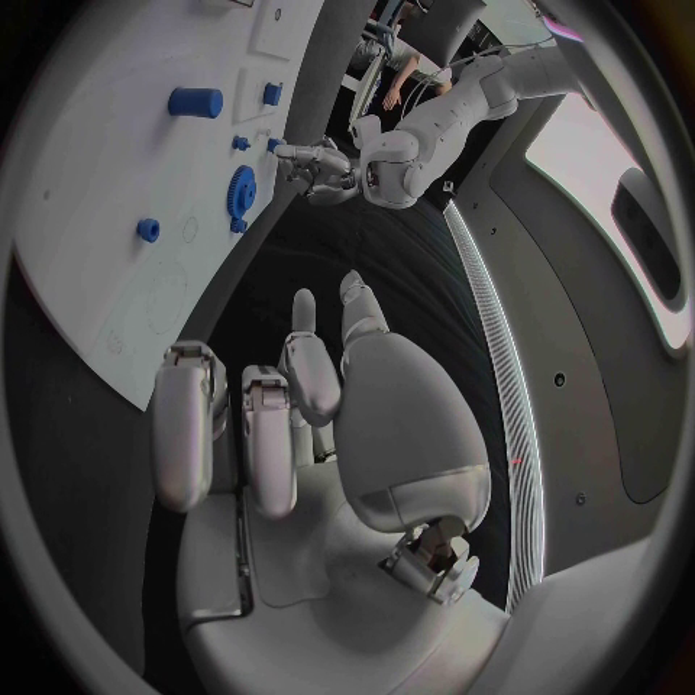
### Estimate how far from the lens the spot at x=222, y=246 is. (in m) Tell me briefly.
The spot at x=222, y=246 is at a depth of 0.24 m.

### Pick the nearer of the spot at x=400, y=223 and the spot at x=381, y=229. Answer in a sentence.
In the comparison between the spot at x=400, y=223 and the spot at x=381, y=229, the closer to the camera is the spot at x=381, y=229.

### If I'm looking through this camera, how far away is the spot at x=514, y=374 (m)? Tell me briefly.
The spot at x=514, y=374 sits 1.06 m from the camera.

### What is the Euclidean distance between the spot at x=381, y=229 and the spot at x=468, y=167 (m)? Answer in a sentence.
The spot at x=381, y=229 and the spot at x=468, y=167 sit about 2.41 m from each other.

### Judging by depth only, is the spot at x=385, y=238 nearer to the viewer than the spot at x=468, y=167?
Yes.

